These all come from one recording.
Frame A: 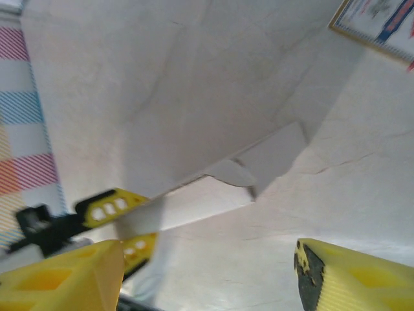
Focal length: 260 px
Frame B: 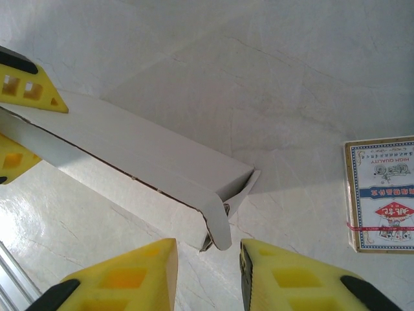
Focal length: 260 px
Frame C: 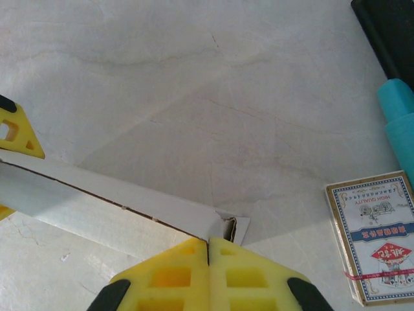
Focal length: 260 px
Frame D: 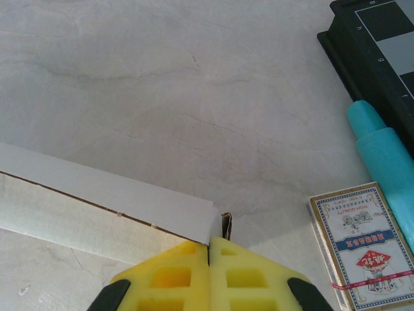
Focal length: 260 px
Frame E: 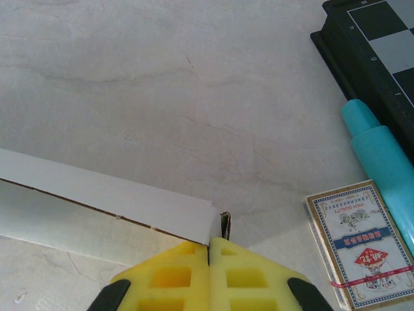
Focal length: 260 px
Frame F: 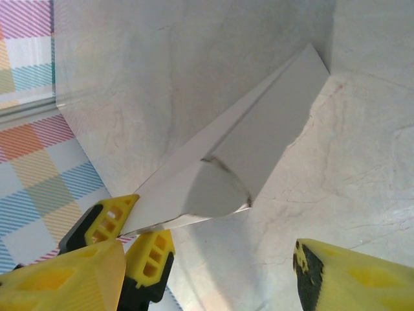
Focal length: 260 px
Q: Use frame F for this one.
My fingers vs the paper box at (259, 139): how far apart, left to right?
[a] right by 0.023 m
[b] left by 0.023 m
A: [a]
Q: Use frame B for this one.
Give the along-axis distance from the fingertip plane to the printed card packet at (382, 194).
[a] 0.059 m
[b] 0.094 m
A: [b]
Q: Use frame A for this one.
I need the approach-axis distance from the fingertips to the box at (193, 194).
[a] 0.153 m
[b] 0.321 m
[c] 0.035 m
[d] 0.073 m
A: [d]
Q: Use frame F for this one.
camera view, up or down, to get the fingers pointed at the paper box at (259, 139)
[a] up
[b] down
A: [a]
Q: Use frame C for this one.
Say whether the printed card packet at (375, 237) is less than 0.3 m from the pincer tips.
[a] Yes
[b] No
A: [a]
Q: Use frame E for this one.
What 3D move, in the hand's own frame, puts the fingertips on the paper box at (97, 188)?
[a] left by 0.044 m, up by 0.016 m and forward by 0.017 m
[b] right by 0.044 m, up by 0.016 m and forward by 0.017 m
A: [a]
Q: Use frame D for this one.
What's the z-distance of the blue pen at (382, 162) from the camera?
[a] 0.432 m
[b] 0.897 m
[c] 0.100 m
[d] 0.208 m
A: [d]
